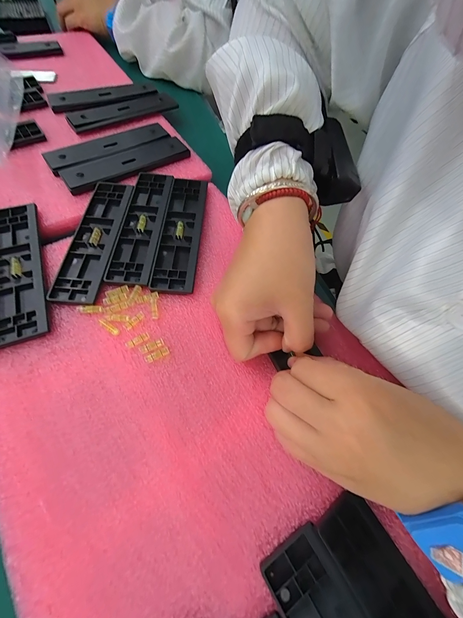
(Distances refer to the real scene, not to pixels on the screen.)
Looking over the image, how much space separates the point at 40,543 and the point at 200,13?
26.07 inches

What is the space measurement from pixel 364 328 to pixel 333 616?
7.05 inches

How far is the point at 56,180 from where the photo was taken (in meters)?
0.30

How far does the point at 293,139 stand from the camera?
0.621 feet

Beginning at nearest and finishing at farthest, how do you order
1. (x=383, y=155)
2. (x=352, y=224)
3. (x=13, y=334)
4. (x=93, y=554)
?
1. (x=93, y=554)
2. (x=383, y=155)
3. (x=13, y=334)
4. (x=352, y=224)

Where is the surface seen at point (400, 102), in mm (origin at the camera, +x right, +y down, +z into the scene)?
(117, -142, 172)

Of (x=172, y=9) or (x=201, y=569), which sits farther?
(x=172, y=9)

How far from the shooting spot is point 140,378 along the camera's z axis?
0.672 ft

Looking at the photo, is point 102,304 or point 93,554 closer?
point 93,554

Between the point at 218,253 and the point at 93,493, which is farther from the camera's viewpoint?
the point at 218,253

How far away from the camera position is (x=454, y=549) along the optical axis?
12.2 centimetres

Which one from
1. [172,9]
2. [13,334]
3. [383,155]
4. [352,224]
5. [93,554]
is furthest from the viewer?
[172,9]

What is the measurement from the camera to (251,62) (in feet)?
0.62

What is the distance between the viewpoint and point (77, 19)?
497 millimetres

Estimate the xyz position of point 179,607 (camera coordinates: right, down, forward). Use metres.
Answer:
(-0.031, 0.177, 0.147)

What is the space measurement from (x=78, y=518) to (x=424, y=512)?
207mm

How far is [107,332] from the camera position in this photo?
22.0 cm

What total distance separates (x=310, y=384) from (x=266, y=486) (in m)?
0.09

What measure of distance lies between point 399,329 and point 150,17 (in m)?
0.63

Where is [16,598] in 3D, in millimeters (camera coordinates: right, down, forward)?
(-124, 167, 144)

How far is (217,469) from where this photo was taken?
0.18m

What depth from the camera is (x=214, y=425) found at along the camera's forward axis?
0.19 metres

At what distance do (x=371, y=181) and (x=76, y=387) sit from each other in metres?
0.30
